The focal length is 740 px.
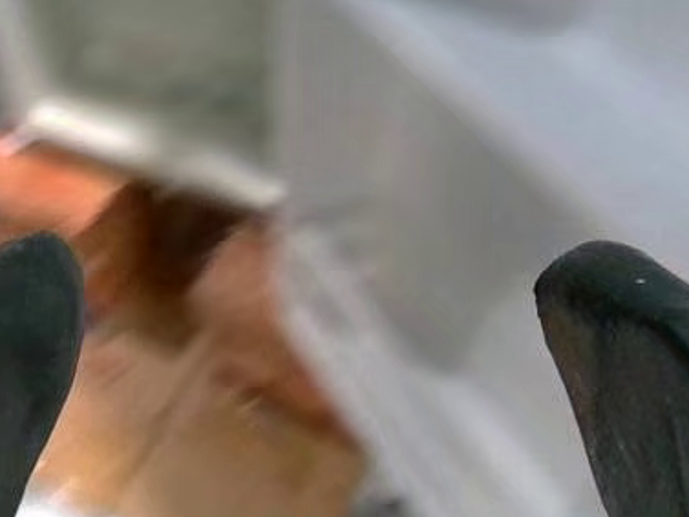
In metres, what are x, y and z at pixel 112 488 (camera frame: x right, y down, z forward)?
(-0.260, 0.258, 0.808)

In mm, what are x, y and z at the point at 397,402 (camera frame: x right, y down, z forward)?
(36, 102, 533)

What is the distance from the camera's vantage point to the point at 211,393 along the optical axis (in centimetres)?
87.9

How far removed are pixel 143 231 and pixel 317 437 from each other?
1.074 ft

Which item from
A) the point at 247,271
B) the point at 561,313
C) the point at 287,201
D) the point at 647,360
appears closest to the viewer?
the point at 647,360

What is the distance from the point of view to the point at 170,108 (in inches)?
33.15

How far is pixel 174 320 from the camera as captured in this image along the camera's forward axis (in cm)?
92.9

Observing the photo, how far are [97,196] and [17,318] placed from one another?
78.5 cm

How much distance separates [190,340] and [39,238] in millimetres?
842

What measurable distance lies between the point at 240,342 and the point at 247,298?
2.81 inches

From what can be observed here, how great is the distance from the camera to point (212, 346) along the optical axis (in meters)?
0.914

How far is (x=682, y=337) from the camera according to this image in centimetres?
7.5

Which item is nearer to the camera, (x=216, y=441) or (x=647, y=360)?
(x=647, y=360)

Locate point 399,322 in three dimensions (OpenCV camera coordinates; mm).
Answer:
(36, 44, 513)

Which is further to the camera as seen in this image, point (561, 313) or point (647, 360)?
point (561, 313)

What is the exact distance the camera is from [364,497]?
84.4 centimetres

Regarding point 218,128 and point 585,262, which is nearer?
point 585,262

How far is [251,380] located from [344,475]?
0.498 ft

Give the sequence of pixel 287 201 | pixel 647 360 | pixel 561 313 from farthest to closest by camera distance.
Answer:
pixel 287 201 > pixel 561 313 > pixel 647 360

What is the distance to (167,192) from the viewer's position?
927 mm

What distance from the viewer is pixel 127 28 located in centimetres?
79.2

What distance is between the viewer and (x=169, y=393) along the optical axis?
87.3cm

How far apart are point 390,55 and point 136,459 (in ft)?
2.023
